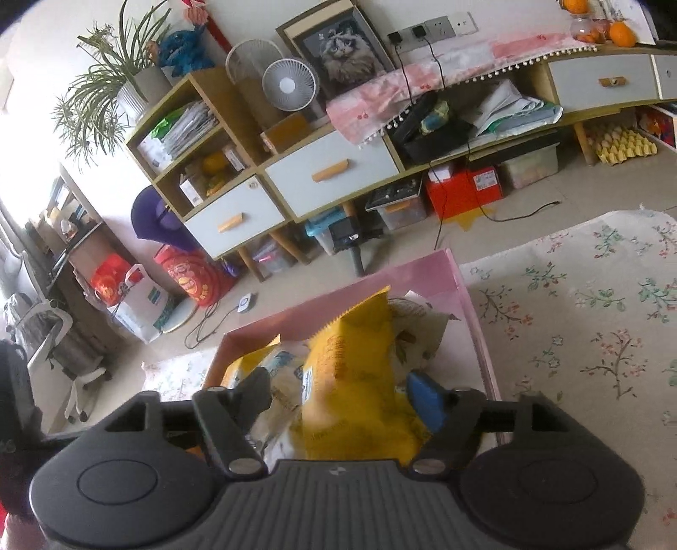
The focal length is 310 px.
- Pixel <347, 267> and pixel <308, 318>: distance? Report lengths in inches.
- roughly 28.8 in
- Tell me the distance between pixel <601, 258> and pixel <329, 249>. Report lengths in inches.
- roughly 37.5 in
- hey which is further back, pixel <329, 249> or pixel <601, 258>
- pixel <329, 249>
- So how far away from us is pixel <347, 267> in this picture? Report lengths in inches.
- roughly 40.3 in
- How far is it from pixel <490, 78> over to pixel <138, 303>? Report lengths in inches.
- roughly 69.8 in
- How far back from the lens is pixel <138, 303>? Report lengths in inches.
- roughly 54.8 in
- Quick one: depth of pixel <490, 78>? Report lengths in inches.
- roughly 26.3 in
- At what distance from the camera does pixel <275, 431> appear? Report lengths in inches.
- roughly 7.4 in
